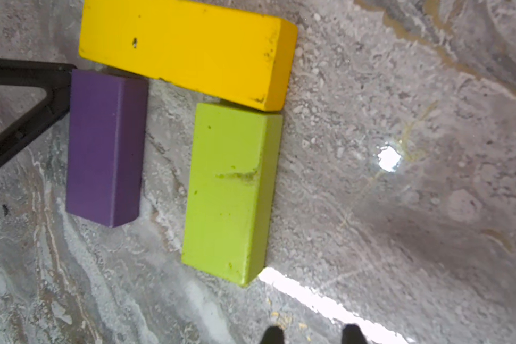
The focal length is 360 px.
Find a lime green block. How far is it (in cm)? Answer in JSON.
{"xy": [235, 152], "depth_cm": 12.9}
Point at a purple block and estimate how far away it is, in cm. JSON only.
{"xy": [107, 99], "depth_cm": 14.8}
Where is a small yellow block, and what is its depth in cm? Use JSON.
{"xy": [217, 50], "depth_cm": 12.8}
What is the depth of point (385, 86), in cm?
12.4
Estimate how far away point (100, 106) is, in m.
0.150
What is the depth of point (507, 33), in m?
0.110
